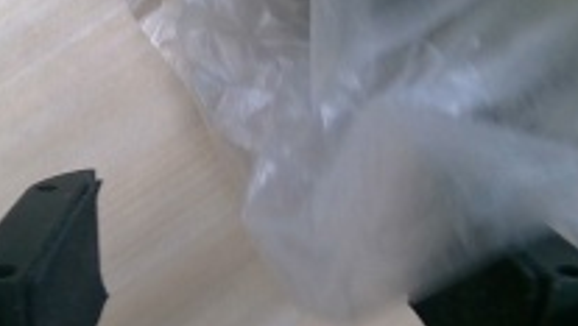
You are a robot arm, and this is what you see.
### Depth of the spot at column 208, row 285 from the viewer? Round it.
6 in

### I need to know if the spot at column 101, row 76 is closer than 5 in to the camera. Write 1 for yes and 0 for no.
0

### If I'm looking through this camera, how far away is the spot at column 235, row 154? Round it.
6 in

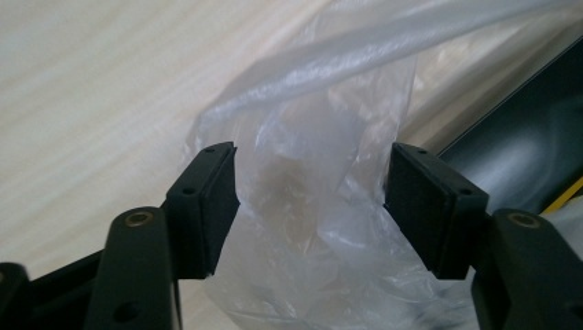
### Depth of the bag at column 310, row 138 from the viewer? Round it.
7 in

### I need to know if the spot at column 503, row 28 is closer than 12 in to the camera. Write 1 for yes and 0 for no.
1

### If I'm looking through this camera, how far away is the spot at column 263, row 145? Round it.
7 in

